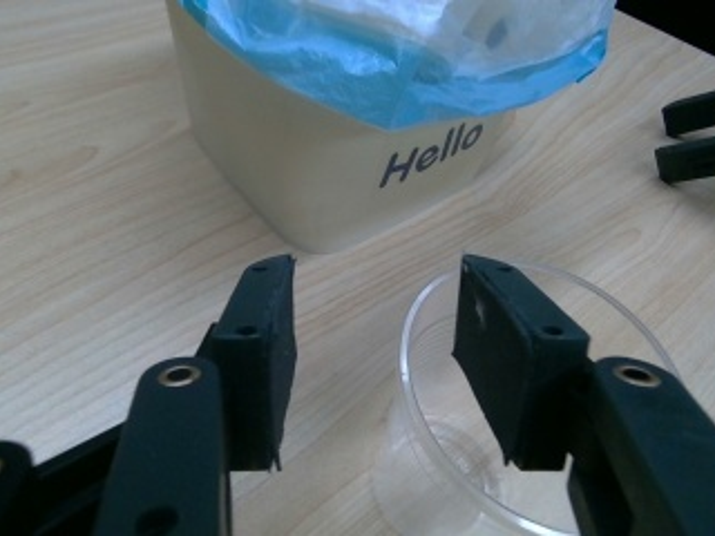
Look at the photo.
Prompt: Work out how far the blue plastic bag located at 392,77 is from the camera's viewpoint. If something is missing from the image, reply "missing".
Response: ~140 mm

Prompt: Is the point at 79,385 less than 100 mm from the camera? Return a boolean.
Response: false

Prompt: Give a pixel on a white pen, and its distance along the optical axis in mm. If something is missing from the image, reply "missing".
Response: missing

Prompt: the depth at the point at 39,353?
Response: ~195 mm

